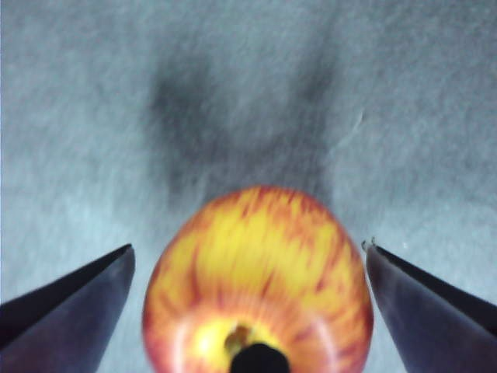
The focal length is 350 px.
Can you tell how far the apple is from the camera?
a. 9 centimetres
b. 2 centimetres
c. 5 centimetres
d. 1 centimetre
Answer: a.
